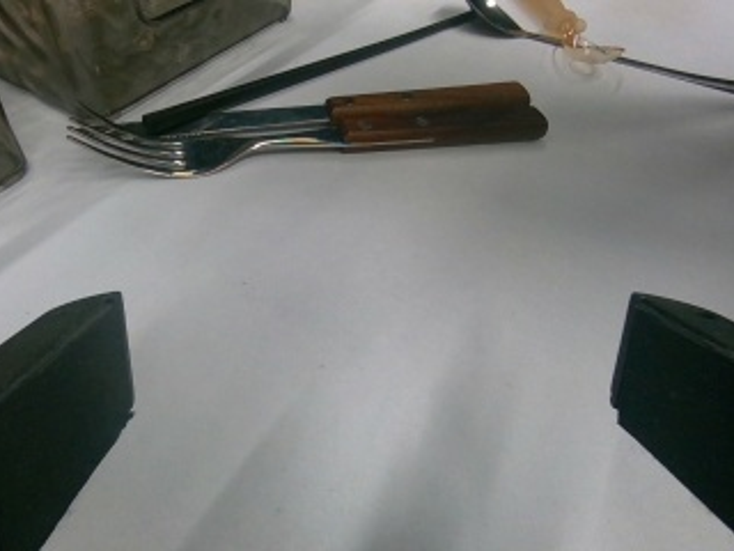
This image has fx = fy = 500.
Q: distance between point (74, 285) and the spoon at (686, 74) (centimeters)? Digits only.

34.8

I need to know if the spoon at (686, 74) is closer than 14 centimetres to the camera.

no

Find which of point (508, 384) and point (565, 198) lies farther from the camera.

point (565, 198)

